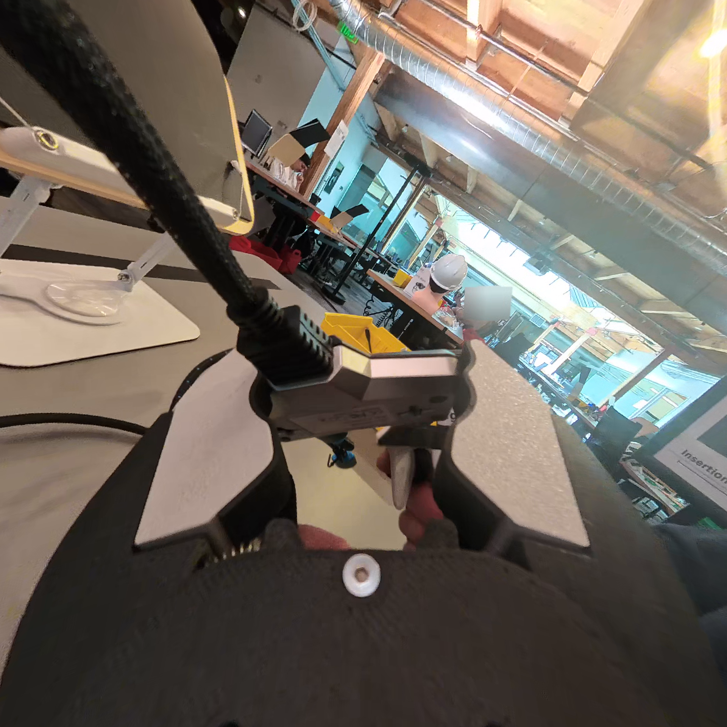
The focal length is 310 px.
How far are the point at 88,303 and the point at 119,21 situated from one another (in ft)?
0.881

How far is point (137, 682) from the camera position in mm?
39

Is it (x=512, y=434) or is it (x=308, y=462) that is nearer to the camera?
(x=512, y=434)

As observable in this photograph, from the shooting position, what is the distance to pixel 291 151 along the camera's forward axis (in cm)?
253.0

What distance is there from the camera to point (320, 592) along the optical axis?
0.154 ft

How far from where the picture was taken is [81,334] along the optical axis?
32.0cm

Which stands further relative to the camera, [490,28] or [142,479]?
[490,28]

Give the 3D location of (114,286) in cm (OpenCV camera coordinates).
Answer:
(-33.2, -10.2, 40.7)

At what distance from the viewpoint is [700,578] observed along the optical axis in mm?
303

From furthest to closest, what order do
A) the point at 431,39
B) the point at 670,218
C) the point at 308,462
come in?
the point at 431,39, the point at 670,218, the point at 308,462

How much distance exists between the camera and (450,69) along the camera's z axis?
328.5 centimetres

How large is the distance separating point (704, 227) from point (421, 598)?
15.048 ft

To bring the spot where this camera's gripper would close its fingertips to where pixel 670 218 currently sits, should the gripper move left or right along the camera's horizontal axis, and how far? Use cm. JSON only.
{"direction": "right", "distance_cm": 301.1}

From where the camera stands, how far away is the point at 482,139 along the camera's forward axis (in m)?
3.789

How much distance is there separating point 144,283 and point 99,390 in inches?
9.62

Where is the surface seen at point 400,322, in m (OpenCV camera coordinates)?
(0.244, -0.269, 2.018)

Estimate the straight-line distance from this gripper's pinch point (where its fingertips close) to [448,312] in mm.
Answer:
2237

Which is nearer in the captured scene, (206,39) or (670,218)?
(206,39)

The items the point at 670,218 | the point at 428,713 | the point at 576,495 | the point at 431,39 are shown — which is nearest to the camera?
the point at 428,713

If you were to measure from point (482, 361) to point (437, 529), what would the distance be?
64 mm

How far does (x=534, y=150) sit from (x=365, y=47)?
2.925m

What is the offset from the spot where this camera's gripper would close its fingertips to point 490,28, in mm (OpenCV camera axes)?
(1306, -3441, 3004)

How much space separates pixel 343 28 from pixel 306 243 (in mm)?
2845

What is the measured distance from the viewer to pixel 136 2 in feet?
0.977

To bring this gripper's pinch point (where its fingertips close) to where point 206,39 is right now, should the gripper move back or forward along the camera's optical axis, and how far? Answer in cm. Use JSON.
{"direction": "forward", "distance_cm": 25.0}

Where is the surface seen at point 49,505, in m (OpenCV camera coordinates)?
(-0.205, 0.093, 0.199)

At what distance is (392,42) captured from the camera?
3.397 m
